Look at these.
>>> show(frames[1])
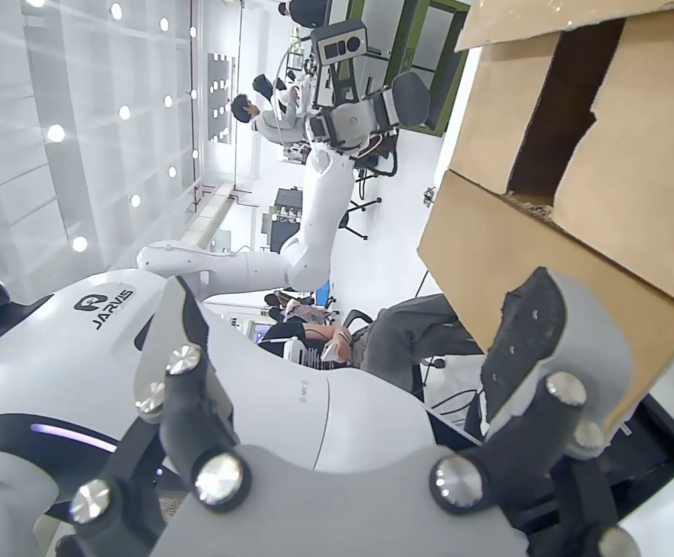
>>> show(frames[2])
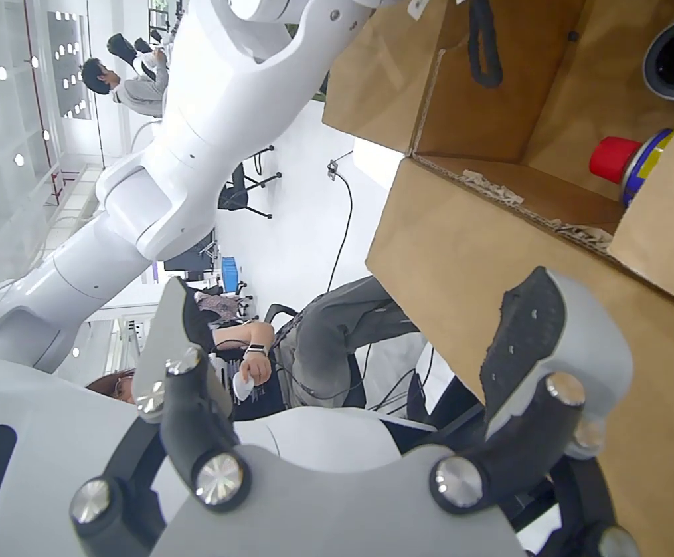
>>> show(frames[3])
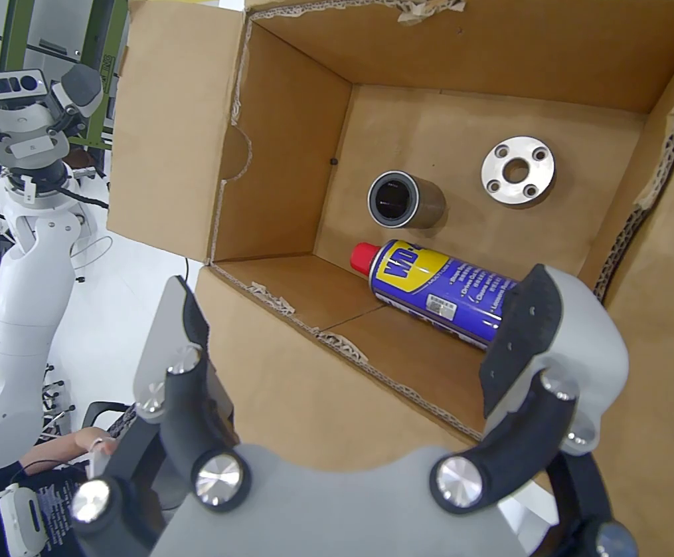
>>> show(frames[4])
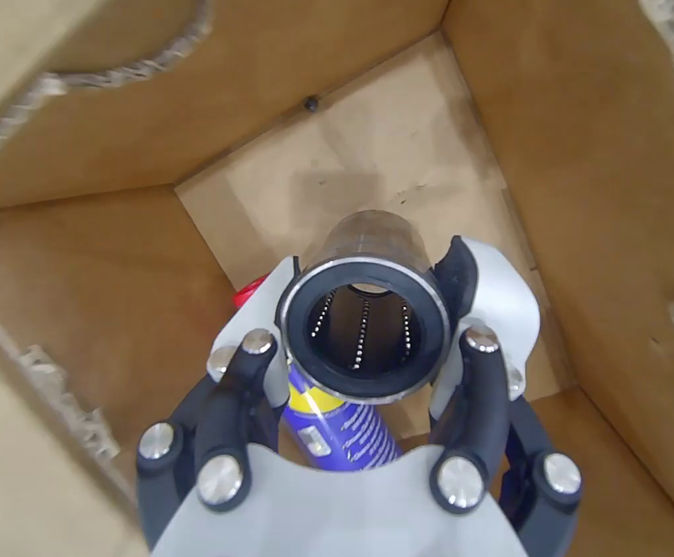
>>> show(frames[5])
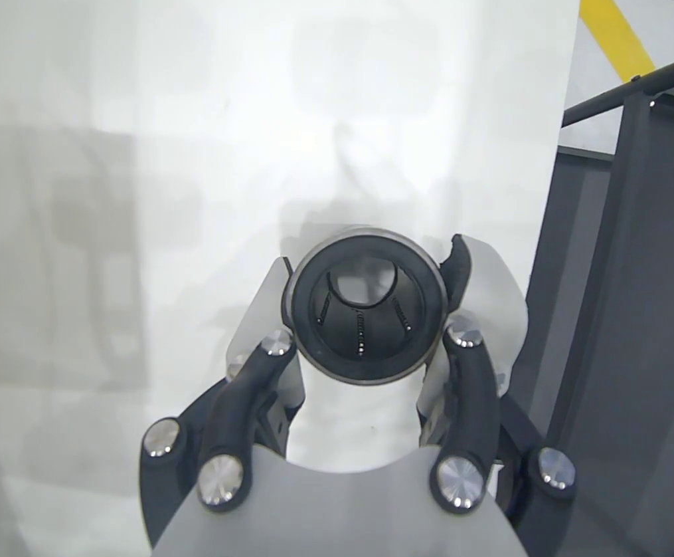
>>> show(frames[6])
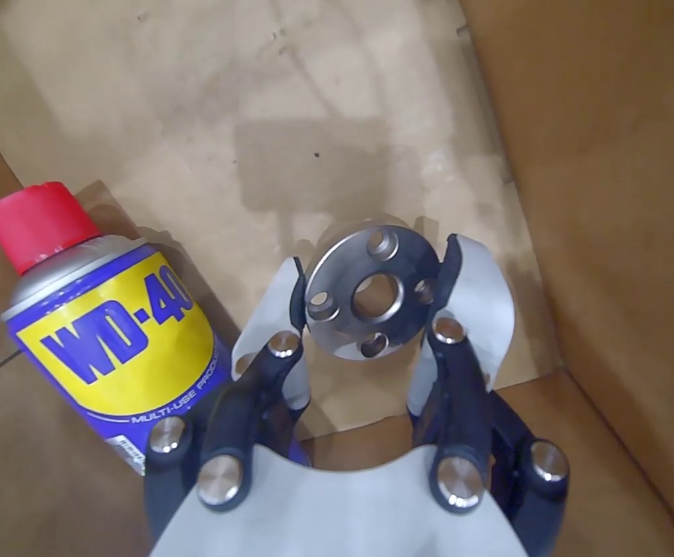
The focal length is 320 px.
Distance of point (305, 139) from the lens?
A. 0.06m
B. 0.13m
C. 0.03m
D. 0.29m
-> B.
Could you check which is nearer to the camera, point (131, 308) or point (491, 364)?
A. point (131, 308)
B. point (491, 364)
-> B.
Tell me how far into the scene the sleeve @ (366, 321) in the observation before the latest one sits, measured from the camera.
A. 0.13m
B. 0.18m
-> A.
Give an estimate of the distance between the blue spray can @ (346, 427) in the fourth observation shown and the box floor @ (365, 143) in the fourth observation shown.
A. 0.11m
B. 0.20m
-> B.
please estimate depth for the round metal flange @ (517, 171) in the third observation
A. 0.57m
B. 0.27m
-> B.
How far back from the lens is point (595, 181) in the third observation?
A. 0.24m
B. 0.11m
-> A.
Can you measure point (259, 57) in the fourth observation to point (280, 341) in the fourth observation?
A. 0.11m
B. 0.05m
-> A.
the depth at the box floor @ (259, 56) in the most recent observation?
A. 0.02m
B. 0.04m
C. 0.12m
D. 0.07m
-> C.
